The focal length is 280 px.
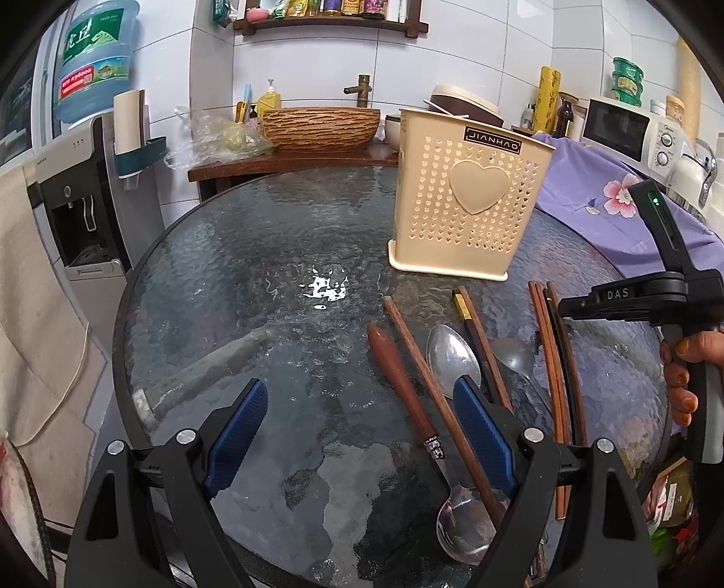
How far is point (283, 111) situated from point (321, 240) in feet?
1.928

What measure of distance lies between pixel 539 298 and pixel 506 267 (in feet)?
0.164

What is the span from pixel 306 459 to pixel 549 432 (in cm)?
16.1

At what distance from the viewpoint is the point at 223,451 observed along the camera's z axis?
0.221 feet

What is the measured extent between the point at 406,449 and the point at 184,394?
0.148 metres

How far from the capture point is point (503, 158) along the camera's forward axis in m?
0.190

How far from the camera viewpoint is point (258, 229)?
1.102ft

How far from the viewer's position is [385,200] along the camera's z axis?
441 millimetres

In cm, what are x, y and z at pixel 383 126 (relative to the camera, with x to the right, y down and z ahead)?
(8.1, -67.8, 89.9)

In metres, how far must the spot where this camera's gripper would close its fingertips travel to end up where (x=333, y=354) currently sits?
0.066

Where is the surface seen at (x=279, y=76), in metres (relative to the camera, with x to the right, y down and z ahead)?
(-0.336, -0.932, 0.813)

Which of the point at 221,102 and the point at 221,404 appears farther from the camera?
the point at 221,102

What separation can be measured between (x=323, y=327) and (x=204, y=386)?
0.100 meters

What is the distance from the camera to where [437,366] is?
17.5 cm

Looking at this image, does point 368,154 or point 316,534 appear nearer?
point 316,534

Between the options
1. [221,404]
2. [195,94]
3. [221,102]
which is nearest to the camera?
[221,404]

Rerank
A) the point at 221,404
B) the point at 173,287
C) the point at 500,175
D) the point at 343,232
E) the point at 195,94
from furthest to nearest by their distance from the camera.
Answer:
1. the point at 195,94
2. the point at 343,232
3. the point at 173,287
4. the point at 500,175
5. the point at 221,404

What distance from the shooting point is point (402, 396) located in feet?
0.533

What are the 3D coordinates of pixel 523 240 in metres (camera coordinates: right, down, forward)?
(0.254, -0.100, 0.376)

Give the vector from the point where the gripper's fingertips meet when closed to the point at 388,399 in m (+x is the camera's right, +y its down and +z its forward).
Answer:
(0.017, 0.025, 0.038)

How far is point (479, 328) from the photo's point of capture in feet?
0.693

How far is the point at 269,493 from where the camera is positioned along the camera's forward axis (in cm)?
11.6

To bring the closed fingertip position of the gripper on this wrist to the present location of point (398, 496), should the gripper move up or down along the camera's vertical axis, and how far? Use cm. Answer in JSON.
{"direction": "down", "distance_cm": 6.7}

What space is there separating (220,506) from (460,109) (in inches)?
45.02

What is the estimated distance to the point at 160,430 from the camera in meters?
0.130

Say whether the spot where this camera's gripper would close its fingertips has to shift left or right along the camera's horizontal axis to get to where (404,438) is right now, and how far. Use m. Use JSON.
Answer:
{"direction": "right", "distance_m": 0.025}

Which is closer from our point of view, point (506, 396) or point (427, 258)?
point (506, 396)
